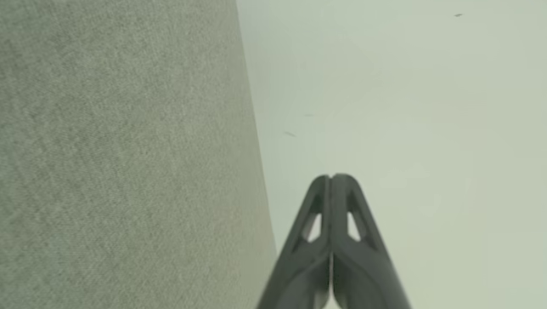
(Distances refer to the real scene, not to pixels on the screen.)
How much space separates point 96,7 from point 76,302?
0.499ft

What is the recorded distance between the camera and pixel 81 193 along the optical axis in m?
0.213

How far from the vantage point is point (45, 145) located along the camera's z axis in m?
0.193

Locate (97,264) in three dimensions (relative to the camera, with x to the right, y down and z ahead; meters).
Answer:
(-0.091, 0.057, 0.222)

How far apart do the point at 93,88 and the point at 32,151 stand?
5.2 centimetres

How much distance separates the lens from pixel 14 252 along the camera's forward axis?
0.173 metres

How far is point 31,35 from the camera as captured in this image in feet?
0.616

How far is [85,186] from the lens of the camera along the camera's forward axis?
0.710ft

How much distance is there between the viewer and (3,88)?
6.79 inches

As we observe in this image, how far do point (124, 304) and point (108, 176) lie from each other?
0.073 m

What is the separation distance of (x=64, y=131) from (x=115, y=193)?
47 millimetres

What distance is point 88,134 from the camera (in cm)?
22.0

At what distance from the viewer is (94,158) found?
0.732 feet

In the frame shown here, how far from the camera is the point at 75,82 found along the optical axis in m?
0.212

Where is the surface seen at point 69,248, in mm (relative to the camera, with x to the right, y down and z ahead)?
(-96, 45, 203)

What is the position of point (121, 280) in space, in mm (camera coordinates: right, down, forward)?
(-85, 71, 238)
